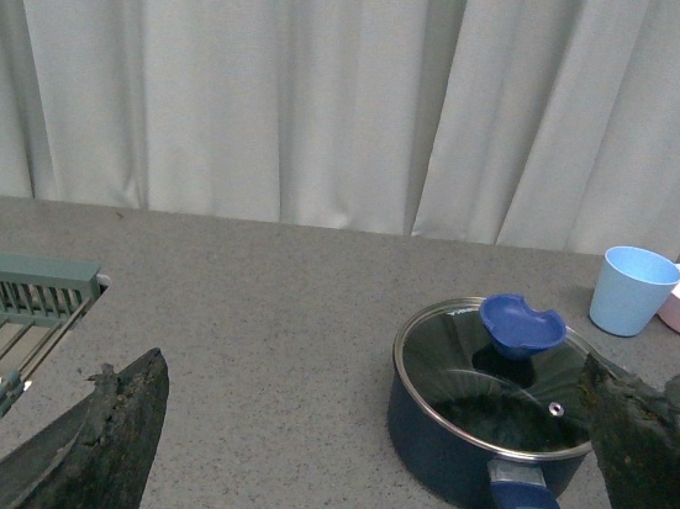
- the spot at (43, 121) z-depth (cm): 70
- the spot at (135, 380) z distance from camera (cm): 8
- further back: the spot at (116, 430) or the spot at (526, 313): spot at (526, 313)
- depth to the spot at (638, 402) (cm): 8
